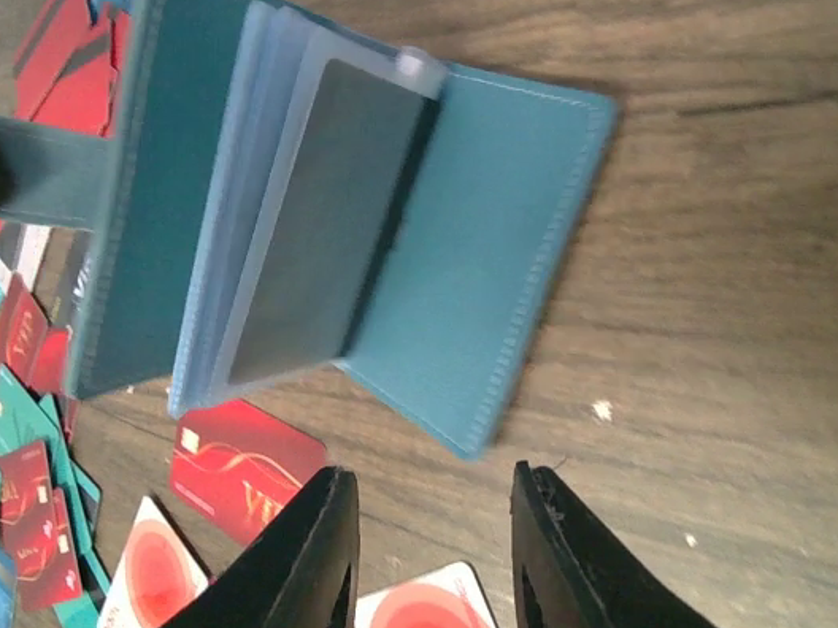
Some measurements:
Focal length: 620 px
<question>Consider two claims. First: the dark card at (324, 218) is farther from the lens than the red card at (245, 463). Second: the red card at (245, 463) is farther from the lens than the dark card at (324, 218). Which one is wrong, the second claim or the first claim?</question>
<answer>the first claim</answer>
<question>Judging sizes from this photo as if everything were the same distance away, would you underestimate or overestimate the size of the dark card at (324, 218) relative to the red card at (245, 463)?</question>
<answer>overestimate</answer>
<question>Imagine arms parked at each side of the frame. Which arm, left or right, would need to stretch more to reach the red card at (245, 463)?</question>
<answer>right</answer>
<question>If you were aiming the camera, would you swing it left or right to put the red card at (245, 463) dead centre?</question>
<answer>left</answer>
